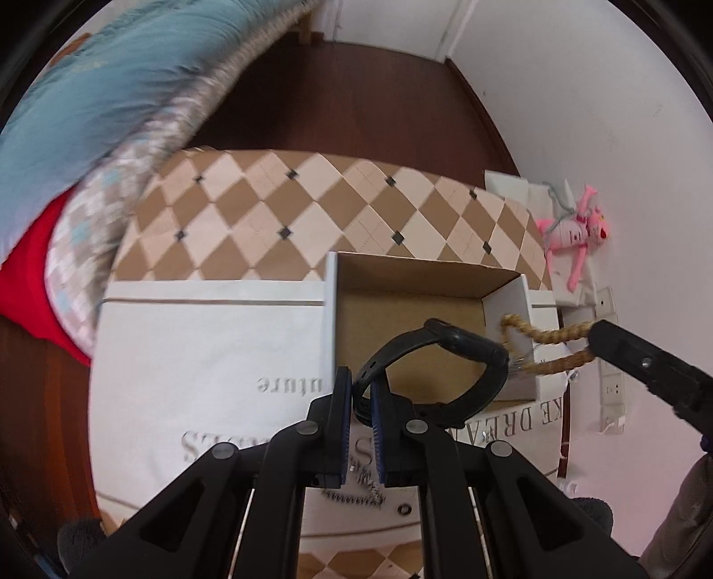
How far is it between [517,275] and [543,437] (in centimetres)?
21.0

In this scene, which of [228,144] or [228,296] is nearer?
[228,296]

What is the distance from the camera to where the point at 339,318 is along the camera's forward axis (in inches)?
9.85

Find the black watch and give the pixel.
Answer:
[446,356]

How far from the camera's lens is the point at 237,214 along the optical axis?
10.53 inches

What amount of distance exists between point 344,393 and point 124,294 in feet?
0.904

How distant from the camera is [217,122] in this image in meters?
0.866

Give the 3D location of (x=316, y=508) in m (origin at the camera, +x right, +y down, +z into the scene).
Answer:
(-0.038, 0.186, 0.194)

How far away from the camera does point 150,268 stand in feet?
0.757

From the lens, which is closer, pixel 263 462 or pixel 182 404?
pixel 263 462

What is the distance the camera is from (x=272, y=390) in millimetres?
223

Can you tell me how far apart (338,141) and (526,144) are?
814mm

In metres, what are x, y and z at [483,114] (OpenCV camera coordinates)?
(0.705, -1.062, 1.150)

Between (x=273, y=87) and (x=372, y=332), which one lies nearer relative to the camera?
(x=372, y=332)

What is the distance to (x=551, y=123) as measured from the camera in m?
0.698

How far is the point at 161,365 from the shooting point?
206 millimetres

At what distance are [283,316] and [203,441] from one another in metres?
0.142

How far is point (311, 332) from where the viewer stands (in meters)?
0.245
